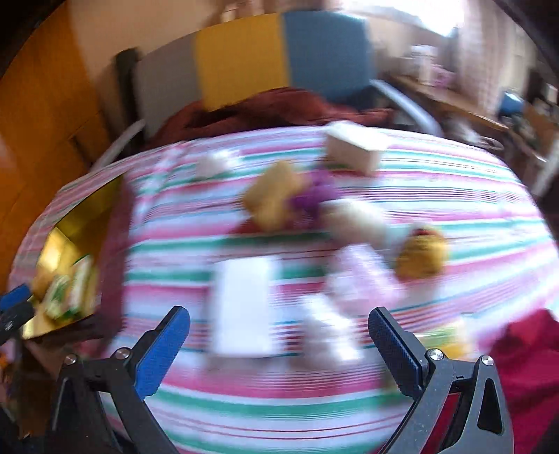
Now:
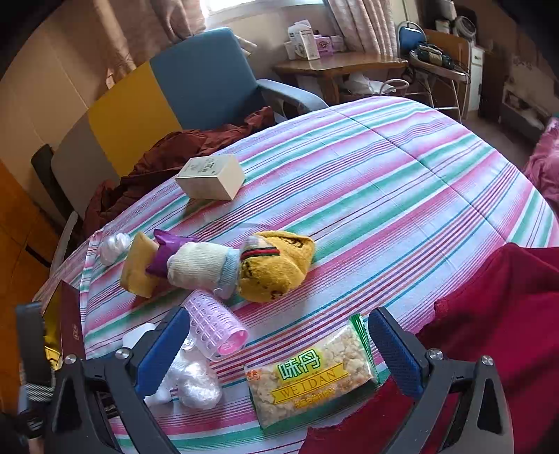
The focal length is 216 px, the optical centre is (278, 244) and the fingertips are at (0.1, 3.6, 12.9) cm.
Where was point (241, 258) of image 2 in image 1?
[415, 233]
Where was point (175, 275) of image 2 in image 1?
[338, 222]
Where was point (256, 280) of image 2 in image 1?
[425, 256]
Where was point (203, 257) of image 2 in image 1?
[369, 217]
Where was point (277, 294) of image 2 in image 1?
[426, 274]
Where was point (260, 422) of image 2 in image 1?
[382, 391]
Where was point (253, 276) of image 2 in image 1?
[426, 252]
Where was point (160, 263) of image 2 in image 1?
[311, 202]
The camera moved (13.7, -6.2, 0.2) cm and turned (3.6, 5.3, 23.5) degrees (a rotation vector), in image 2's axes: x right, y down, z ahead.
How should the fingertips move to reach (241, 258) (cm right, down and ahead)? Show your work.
Match in image 1: (415, 233)
Lens distortion: too large to triangulate
Depth by eye: about 18.7 cm
Right of the camera = (x - centre x) * depth / focal length = (241 - 278) * 18.7 / 216 = -3.2 cm
Down from the camera = (y - centre y) * depth / focal length = (258 - 244) * 18.7 / 216 = 1.2 cm
From the fingertips = (right, down, depth) - fingertips = (-3.2, 1.2, 18.7) - (0.1, 3.6, 12.9) = (-3.3, -2.4, 5.8) cm
Is that point where the fingertips would close? no
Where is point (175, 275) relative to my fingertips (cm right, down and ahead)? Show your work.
Match in image 1: (338, 222)
Lens distortion: too large to triangulate
Depth by eye: about 19.9 cm
Right of the camera: about -10.4 cm
Down from the camera: about 3.2 cm
From the fingertips = (right, down, depth) - fingertips = (-10.4, 3.2, 19.9) - (0.1, 3.6, 12.9) = (-10.5, -0.4, 7.0) cm
Is that point where the fingertips would close? no
